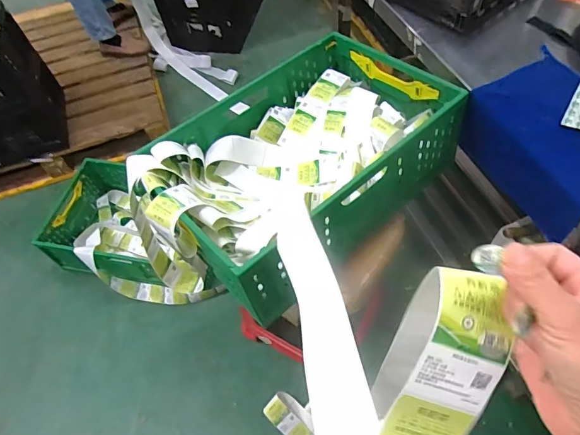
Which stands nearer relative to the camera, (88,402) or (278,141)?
(278,141)

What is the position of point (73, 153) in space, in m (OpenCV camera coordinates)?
(-1.094, -0.324, 2.160)

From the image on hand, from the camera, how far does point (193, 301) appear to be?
1.650 meters

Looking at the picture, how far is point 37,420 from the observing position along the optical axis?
4.978 ft

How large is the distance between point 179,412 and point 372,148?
1158mm

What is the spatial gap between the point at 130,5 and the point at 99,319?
1.828m

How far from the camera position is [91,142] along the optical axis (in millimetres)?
2125

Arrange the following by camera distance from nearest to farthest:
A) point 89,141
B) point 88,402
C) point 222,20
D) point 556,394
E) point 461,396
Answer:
1. point 556,394
2. point 461,396
3. point 88,402
4. point 89,141
5. point 222,20

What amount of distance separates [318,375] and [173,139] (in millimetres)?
659

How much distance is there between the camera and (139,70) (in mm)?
2548

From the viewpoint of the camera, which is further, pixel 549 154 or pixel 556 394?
pixel 549 154

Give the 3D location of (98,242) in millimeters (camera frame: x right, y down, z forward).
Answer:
(-812, 105, 1805)

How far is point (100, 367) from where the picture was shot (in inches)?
63.80

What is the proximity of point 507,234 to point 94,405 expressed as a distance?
148.8 cm

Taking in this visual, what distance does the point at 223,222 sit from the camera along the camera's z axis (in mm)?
819

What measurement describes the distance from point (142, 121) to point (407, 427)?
2.170m

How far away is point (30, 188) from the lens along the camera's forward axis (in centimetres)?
233.3

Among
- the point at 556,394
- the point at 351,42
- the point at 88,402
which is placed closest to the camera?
the point at 556,394

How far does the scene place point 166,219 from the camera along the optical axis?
75.0 centimetres

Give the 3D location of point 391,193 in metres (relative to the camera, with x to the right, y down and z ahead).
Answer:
(0.215, -0.051, 0.870)

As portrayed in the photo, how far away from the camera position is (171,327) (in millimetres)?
1637

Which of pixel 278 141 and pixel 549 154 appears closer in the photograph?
pixel 549 154

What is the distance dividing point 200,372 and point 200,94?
64.91 inches
